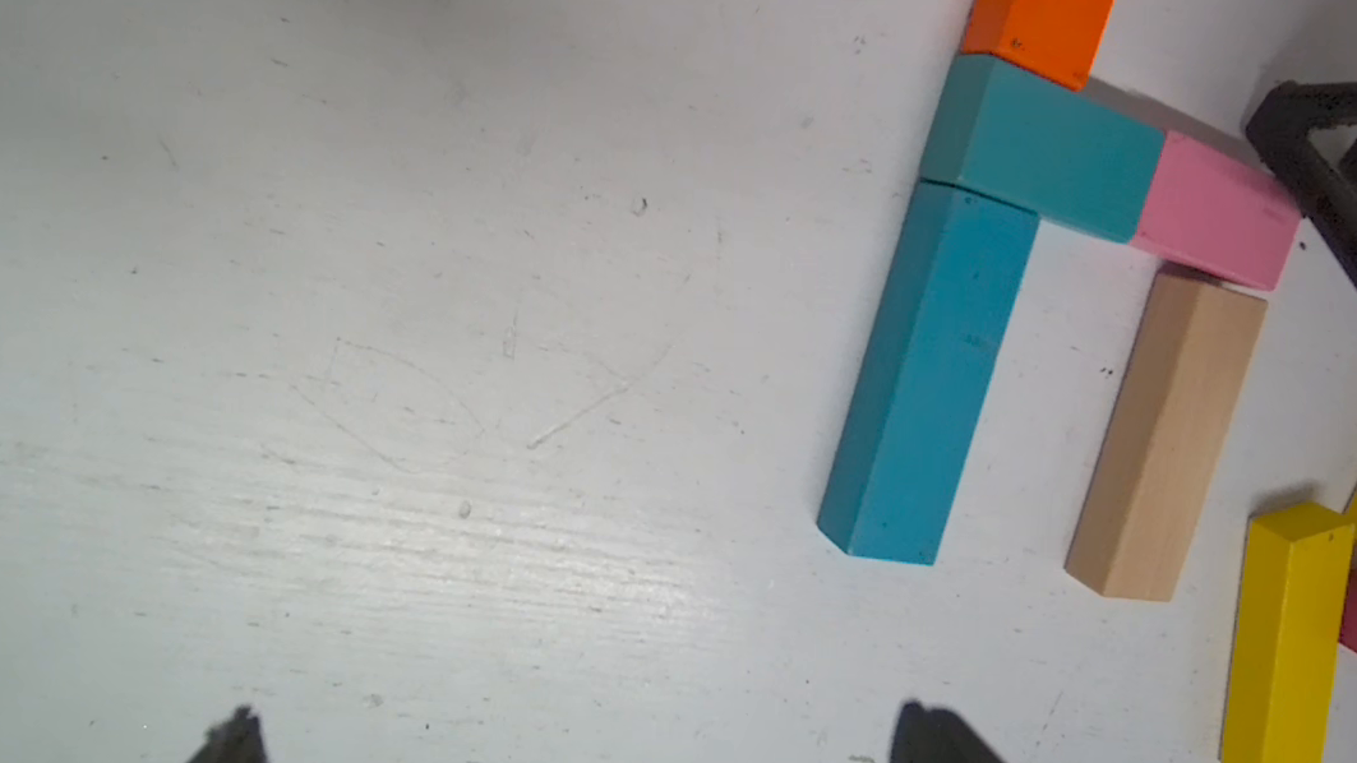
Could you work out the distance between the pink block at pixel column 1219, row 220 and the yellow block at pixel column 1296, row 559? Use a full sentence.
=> A straight line from the pink block at pixel column 1219, row 220 to the yellow block at pixel column 1296, row 559 would be 11.8 centimetres long.
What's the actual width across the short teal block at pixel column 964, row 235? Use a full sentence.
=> To fit around the short teal block at pixel column 964, row 235, the fingers should spread 3.2 centimetres.
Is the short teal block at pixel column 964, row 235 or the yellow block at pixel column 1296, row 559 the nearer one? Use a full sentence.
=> Of the short teal block at pixel column 964, row 235 and the yellow block at pixel column 1296, row 559, the camera is closer to the short teal block.
